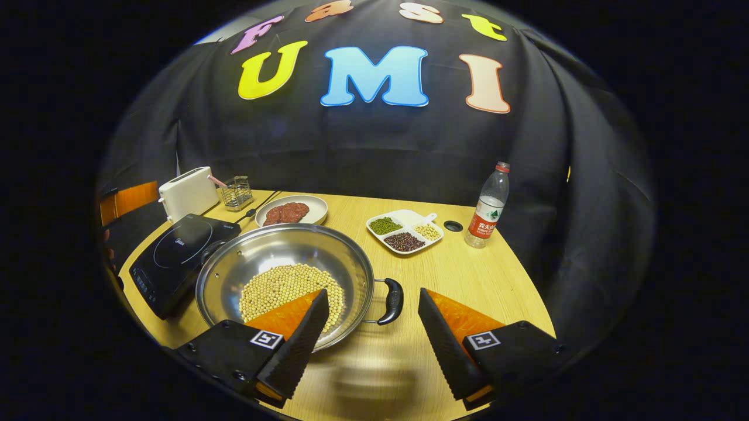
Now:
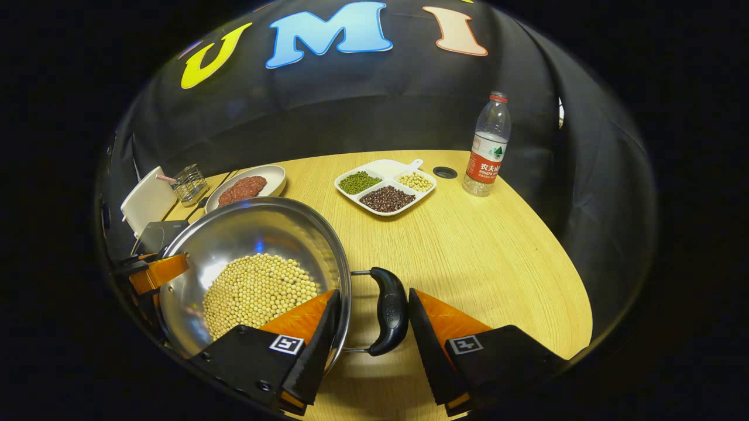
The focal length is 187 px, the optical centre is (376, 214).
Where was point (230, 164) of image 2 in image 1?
[276, 183]
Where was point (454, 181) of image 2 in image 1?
[458, 234]
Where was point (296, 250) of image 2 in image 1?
[332, 265]
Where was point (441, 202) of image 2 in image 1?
[444, 249]
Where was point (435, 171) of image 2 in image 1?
[445, 224]
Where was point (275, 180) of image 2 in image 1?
[318, 211]
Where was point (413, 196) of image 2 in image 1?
[423, 243]
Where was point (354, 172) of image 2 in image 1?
[382, 217]
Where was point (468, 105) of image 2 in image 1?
[484, 166]
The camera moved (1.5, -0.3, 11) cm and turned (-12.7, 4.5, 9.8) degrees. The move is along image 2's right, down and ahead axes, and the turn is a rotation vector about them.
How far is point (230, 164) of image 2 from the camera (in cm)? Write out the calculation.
Match in image 1: (276, 183)
Lens distortion: too large to triangulate
Depth ≈ 50.1 cm
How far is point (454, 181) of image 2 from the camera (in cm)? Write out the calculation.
Match in image 1: (458, 234)
Lens distortion: too large to triangulate
Depth ≈ 38.1 cm
